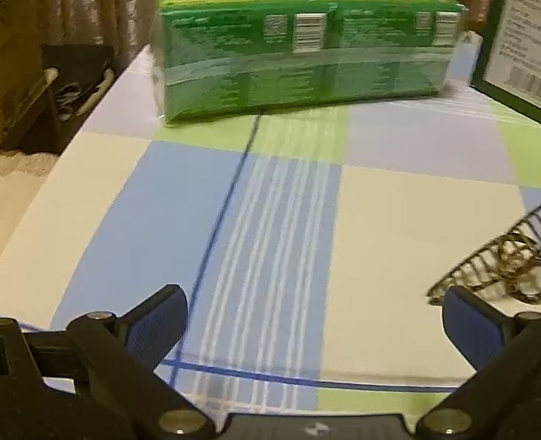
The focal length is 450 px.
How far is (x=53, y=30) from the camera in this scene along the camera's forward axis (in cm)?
137.9

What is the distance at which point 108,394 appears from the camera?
2.86 inches

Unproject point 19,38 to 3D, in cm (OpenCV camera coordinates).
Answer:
(-57.7, -38.9, 85.0)

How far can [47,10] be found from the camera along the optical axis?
1.325 metres

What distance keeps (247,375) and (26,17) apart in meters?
0.999

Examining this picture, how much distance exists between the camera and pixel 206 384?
212 mm

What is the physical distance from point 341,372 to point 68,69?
4.540 ft

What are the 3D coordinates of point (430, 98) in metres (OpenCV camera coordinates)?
(0.154, -0.116, 0.409)

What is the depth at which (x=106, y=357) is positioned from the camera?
0.081 m

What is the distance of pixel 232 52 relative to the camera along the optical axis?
12.50 inches

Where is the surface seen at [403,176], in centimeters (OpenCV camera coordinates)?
(9.8, -3.2, 32.6)

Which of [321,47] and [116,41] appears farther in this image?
[116,41]

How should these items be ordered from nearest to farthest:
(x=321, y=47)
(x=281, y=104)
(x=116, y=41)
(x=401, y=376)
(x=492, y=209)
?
(x=401, y=376)
(x=492, y=209)
(x=321, y=47)
(x=281, y=104)
(x=116, y=41)

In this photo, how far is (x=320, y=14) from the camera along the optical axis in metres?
0.315

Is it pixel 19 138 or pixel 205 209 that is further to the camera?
pixel 19 138

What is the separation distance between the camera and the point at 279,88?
1.160 feet

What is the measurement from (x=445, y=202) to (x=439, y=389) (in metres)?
0.145

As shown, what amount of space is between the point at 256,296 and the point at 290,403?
6.5 centimetres

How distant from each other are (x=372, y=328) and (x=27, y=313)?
19.4 centimetres

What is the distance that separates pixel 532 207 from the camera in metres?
0.308

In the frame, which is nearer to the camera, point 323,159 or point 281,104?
point 323,159

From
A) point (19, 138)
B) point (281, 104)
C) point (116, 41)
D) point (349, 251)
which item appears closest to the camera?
point (349, 251)

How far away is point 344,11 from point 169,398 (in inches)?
12.70
